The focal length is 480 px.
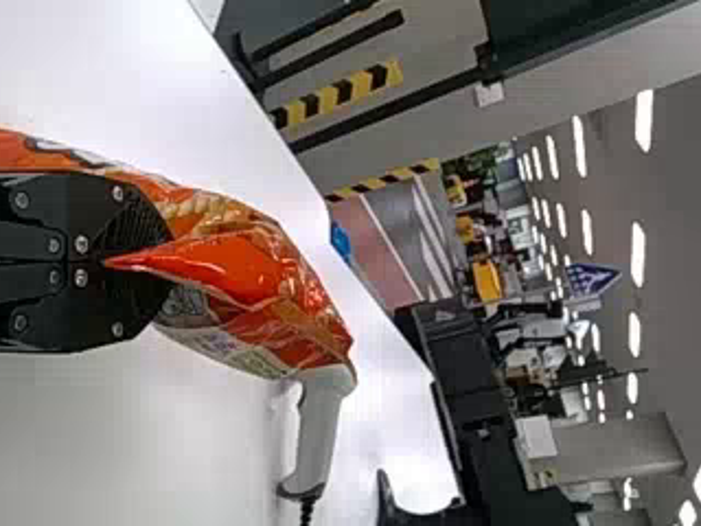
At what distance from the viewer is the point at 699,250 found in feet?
15.002

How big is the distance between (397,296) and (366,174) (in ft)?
6.385

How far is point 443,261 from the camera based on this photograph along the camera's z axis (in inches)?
295.55

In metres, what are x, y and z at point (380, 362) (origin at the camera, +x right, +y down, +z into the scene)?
(0.057, 0.197, 0.943)

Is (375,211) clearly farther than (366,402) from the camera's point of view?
Yes

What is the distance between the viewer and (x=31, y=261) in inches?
6.32

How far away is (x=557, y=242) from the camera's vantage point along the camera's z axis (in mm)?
9148

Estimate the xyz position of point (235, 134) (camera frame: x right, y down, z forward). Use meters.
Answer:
(-0.144, -0.160, 0.583)

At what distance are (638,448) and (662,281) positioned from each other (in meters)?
2.503

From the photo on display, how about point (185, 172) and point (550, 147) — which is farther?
point (550, 147)

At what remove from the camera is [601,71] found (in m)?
2.301

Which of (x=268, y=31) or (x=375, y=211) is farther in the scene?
(x=375, y=211)

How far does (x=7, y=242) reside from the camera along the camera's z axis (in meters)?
0.150

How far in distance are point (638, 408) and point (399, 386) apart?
301.94 inches

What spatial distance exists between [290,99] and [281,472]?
237.8 centimetres

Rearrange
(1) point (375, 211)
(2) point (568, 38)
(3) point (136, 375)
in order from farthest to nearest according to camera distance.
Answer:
(1) point (375, 211), (2) point (568, 38), (3) point (136, 375)

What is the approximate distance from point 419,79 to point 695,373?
194.37 inches

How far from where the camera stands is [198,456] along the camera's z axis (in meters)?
0.376

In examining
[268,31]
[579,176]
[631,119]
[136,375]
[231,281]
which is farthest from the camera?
[579,176]

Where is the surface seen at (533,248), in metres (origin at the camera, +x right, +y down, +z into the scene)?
(3.576, -0.280, 9.527)

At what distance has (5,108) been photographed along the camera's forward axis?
29.4cm

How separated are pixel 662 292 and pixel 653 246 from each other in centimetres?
55.8

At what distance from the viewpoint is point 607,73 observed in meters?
2.308
